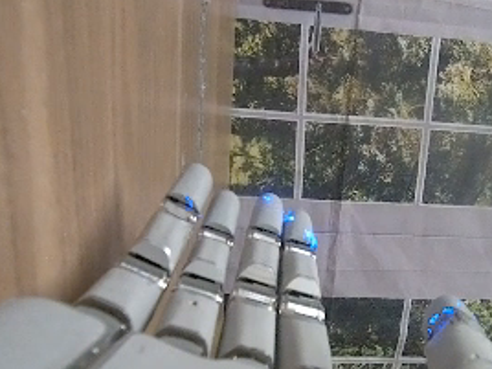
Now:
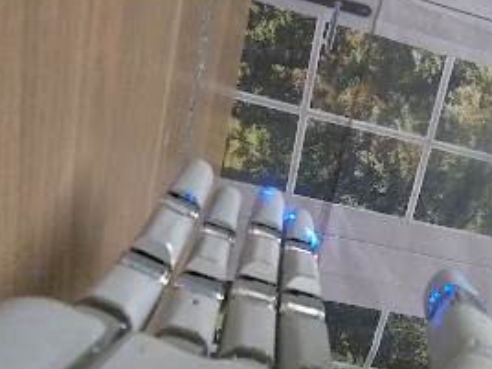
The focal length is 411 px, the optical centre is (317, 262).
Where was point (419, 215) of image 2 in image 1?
[428, 198]
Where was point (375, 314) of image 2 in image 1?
[398, 304]
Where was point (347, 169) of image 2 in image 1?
[351, 165]
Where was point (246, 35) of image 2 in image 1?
[235, 53]
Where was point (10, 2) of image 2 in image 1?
[54, 41]
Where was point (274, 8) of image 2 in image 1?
[258, 22]
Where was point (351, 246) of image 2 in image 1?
[365, 240]
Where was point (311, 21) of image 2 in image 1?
[295, 28]
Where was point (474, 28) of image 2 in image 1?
[455, 5]
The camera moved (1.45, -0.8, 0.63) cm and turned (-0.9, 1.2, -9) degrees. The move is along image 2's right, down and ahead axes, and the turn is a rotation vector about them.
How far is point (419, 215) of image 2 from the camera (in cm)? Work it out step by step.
In image 1: (428, 198)
Lens distortion: small
Without the rotation = (428, 198) rotated by (0.9, -1.2, 9) degrees = (428, 209)
Parallax in x = 428 - 419 = 9 px, too small to triangulate
Depth by eye ~ 66.5 cm
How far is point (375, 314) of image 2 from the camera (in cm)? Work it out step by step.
In image 1: (398, 304)
Lens distortion: small
Without the rotation = (398, 304) rotated by (0.9, -1.2, 9) degrees = (382, 309)
Parallax in x = 382 - 375 = 7 px, too small to triangulate
Depth by eye ~ 70.9 cm
